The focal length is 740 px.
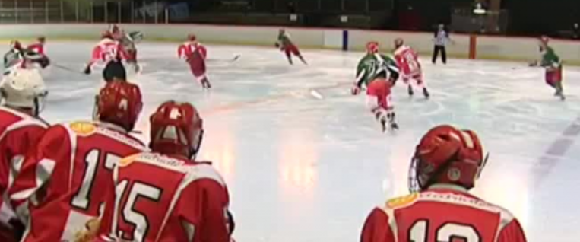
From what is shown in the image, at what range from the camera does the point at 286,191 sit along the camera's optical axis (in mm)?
5311

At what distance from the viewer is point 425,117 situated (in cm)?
898

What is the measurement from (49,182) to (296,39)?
20.4m

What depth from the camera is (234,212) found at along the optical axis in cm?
476

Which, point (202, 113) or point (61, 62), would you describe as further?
point (61, 62)

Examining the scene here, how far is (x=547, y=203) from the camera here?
5.05 m

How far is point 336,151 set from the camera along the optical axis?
22.5 ft

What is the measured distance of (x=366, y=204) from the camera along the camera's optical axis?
500 centimetres

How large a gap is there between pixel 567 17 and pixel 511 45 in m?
4.73

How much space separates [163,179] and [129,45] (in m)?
11.2

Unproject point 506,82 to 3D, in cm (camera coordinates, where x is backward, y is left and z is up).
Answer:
(-1302, -383, 68)

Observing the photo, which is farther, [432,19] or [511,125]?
[432,19]

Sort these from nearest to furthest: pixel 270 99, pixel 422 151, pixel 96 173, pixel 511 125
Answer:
pixel 422 151, pixel 96 173, pixel 511 125, pixel 270 99

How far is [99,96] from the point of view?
2.17 metres

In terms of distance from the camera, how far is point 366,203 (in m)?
5.02

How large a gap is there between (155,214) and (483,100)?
931cm

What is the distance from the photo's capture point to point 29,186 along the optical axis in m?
2.18

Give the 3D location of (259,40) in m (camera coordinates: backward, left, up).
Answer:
(-22.41, 0.90, 2.40)

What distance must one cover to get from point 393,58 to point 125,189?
8321 millimetres

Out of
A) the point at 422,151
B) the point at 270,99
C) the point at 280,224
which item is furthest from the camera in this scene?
the point at 270,99

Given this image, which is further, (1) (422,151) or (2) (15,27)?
(2) (15,27)

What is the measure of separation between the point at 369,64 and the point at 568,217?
3875 millimetres

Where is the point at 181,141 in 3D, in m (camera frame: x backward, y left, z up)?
(-1.95, 0.28, -0.05)
